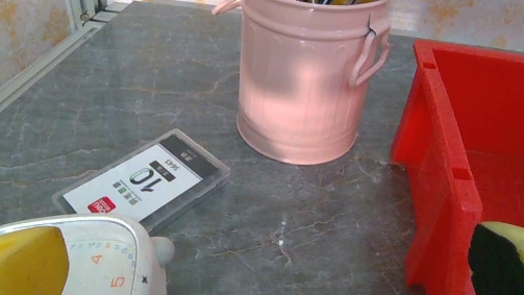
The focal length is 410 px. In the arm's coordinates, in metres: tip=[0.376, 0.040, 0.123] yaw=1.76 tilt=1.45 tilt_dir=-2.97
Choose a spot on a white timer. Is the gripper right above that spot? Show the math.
White timer: at (109, 281)
Spot straight below the gripper: below the picture
Gap right in the picture ≈ -0.055 m
Gap up in the picture ≈ 0.034 m
Picture right, in the arm's axes = (cos(yaw), sin(yaw)) = (cos(1.76), sin(1.76)) = (-0.188, 0.982)
Picture up, in the arm's axes = (-sin(yaw), cos(yaw)) = (-0.982, -0.188)
Move = gap right * picture right + gap up * picture up = -0.055 * (-0.188, 0.982) + 0.034 * (-0.982, -0.188) = (-0.023, -0.060) m
Goal = tip + move = (0.376, 0.040) + (-0.023, -0.060) = (0.353, -0.020) m
Distance to move = sqrt((-0.023)^2 + (-0.060)^2) = 0.064 m
Lined up (within 0.02 m)? 0.064 >= 0.02, so no
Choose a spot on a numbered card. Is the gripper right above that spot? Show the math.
Numbered card: at (146, 177)
Spot straight below the gripper: below the picture
Gap right in the picture ≈ -0.064 m
Gap up in the picture ≈ 0.120 m
Picture right, in the arm's axes = (cos(yaw), sin(yaw)) = (cos(1.76), sin(1.76)) = (-0.188, 0.982)
Picture up, in the arm's axes = (-sin(yaw), cos(yaw)) = (-0.982, -0.188)
Move = gap right * picture right + gap up * picture up = -0.064 * (-0.188, 0.982) + 0.120 * (-0.982, -0.188) = (-0.106, -0.085) m
Goal = tip + move = (0.376, 0.040) + (-0.106, -0.085) = (0.270, -0.045) m
Distance to move = sqrt((-0.106)^2 + (-0.085)^2) = 0.136 m
Lined up (within 0.02 m)? 0.136 >= 0.02, so no
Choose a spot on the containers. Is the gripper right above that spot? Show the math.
Containers: at (453, 156)
Spot straight below the gripper: below the picture
Gap right in the picture ≈ 0.084 m
Gap up in the picture ≈ 0.073 m
Picture right, in the arm's axes = (cos(yaw), sin(yaw)) = (cos(1.76), sin(1.76)) = (-0.188, 0.982)
Picture up, in the arm's axes = (-sin(yaw), cos(yaw)) = (-0.982, -0.188)
Move = gap right * picture right + gap up * picture up = 0.084 * (-0.188, 0.982) + 0.073 * (-0.982, -0.188) = (-0.087, 0.069) m
Goal = tip + move = (0.376, 0.040) + (-0.087, 0.069) = (0.289, 0.109) m
Distance to move = sqrt((-0.087)^2 + 0.069^2) = 0.111 m
Lined up (within 0.02 m)? 0.111 >= 0.02, so no
